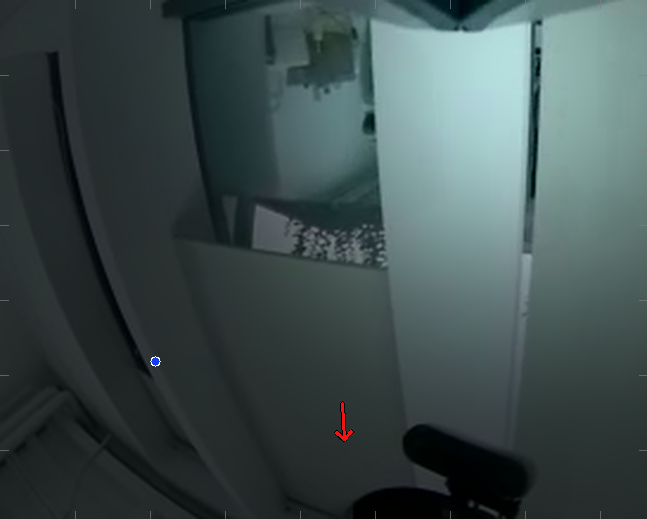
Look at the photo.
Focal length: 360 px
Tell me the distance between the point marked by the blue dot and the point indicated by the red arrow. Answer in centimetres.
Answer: Roughly 66.0 centimeters.
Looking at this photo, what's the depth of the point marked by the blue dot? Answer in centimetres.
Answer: Roughly 120.0 centimeters.
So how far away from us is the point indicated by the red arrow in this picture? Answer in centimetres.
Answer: Roughly 120.7 centimeters.
